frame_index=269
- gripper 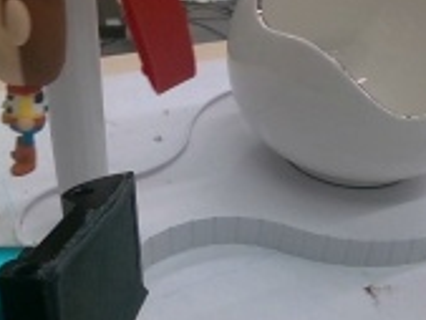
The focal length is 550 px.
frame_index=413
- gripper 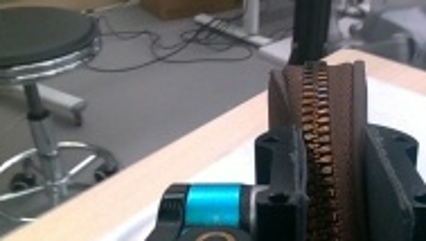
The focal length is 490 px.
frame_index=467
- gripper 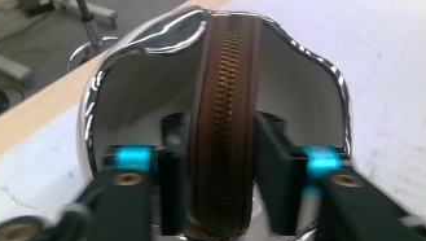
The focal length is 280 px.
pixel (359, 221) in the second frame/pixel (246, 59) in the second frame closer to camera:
pixel (359, 221) in the second frame
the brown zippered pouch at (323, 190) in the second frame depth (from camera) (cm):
10.3
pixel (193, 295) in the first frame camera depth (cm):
22.4
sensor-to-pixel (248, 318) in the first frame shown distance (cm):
21.4
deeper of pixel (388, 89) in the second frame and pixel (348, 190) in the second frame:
pixel (388, 89) in the second frame
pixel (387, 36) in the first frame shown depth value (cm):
31.7
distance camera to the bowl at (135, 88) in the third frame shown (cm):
14.5
